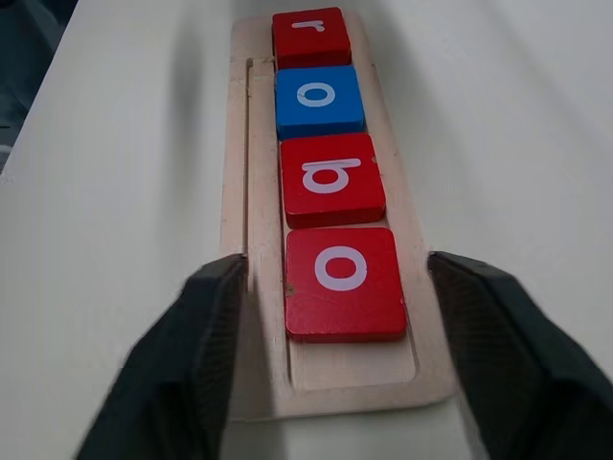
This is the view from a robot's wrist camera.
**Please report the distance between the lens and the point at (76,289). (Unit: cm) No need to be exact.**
About 12cm.

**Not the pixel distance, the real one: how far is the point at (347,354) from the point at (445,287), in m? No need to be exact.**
About 0.03m.

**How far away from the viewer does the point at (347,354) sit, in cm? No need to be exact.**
About 10cm.

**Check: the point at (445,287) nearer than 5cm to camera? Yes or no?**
No.

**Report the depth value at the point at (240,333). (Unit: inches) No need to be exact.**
About 4in.

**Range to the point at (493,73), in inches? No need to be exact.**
About 7in.

